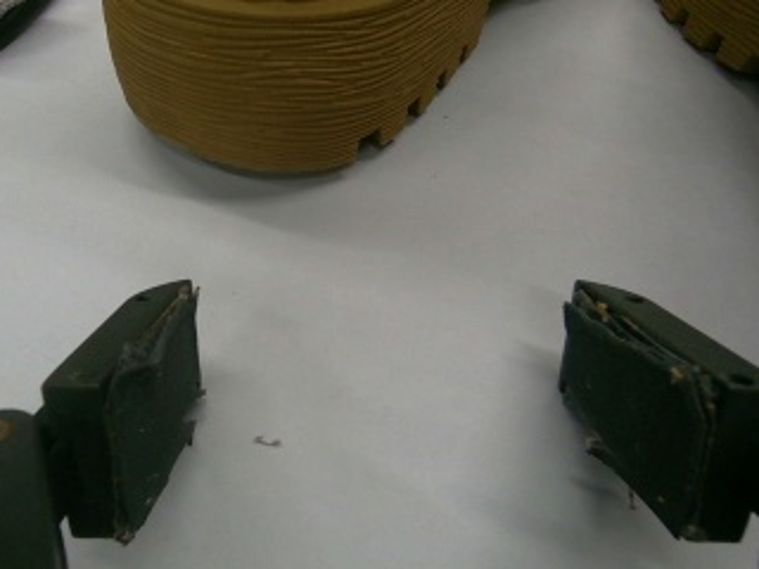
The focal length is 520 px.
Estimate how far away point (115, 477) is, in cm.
6.3
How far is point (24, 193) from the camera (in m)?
0.14
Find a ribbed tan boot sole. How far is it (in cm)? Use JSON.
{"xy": [269, 81], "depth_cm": 11.5}
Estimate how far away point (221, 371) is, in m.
0.11
